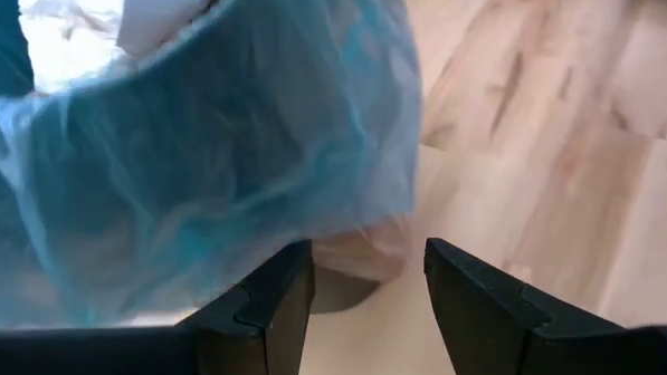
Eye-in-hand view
Distance, the point at column 228, row 320 to the point at column 602, row 167? Give it in millimetres. A rough figure will do. 288 mm
Depth to the point at column 564, row 107, please. Give it in millimetres. A rough figure will do. 288 mm
i need the depth for the point at column 428, row 357
Give it in millimetres. A rough figure will do. 227 mm
Next: the point at column 627, row 125 or the point at column 228, row 320, which is closer to the camera? the point at column 228, row 320
nearer the camera? the point at column 602, row 167 or the point at column 472, row 132 the point at column 602, row 167
What's the distance from my viewpoint to the point at column 375, row 364? Give it in millimetres. A rough figure will do. 235 mm
How much distance lies between the point at column 472, row 132 and the point at column 627, row 125, point to point? Give it in millimetres. A rough figure will do. 109 mm
